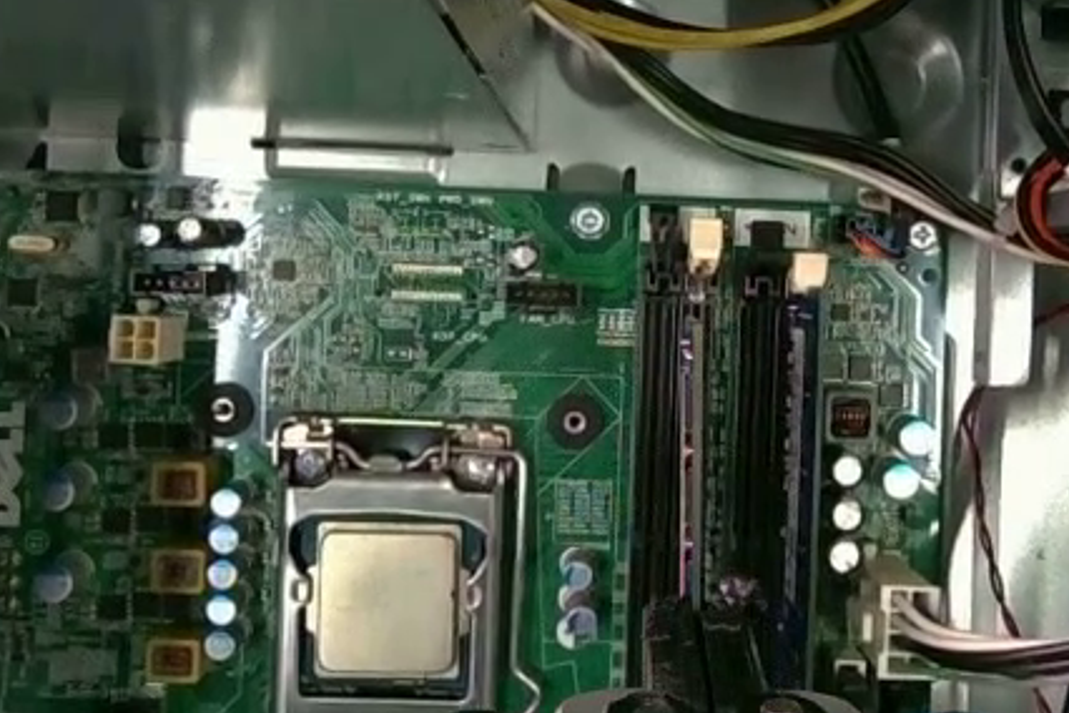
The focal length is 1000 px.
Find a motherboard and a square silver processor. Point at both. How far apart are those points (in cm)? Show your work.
Motherboard: pixel (234, 483), depth ≈ 21.0 cm
Square silver processor: pixel (385, 578), depth ≈ 20.7 cm
Difference across the image ≈ 3.8 cm
Depth difference = 21.0 − 20.7 = 0.3 cm
Straight-line distance = √(difference across the image² + depth difference²) = √(3.8² + 0.3²) = 3.8 cm
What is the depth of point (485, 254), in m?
0.215
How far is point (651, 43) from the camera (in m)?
0.192
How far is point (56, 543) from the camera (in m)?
0.211
